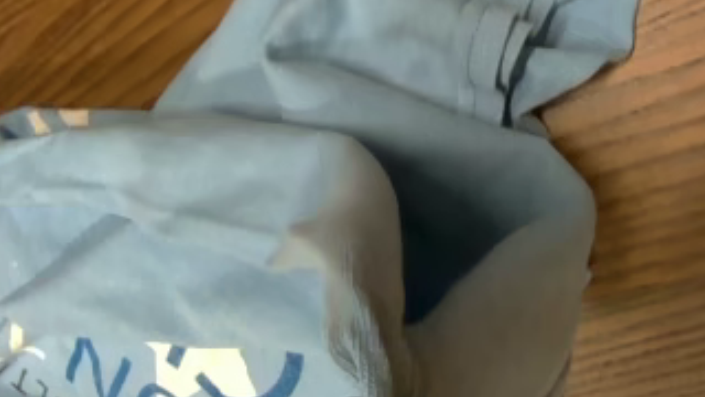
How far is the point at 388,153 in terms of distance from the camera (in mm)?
251

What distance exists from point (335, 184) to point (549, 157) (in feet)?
0.24

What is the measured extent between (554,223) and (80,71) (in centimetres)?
21.7

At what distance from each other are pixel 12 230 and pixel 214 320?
0.11m

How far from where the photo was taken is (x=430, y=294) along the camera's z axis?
0.26 m

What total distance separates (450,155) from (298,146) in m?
0.06

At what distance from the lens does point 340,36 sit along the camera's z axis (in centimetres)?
25.0

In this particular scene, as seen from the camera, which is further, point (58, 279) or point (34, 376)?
point (34, 376)

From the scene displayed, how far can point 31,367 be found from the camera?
0.35 m

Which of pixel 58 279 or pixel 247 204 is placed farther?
pixel 58 279

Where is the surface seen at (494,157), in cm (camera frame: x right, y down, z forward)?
(4.8, -1.4, 23.7)

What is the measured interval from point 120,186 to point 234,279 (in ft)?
0.20

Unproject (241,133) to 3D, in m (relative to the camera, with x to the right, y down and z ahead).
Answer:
(-0.041, -0.024, 0.267)

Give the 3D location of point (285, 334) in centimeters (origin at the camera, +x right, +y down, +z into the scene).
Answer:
(-2.6, 5.2, 27.9)

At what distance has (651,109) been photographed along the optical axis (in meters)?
0.22

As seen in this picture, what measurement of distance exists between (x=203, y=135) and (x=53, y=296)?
114mm

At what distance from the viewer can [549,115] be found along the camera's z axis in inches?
9.30

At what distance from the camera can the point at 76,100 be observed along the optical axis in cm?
32.4

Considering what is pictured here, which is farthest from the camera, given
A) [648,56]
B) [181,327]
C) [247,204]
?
[181,327]

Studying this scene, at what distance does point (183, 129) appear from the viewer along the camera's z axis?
0.28 metres

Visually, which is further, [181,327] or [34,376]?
[34,376]

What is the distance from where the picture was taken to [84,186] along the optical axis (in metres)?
0.30

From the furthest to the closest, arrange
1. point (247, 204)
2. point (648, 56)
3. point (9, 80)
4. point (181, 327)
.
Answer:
point (9, 80)
point (181, 327)
point (247, 204)
point (648, 56)
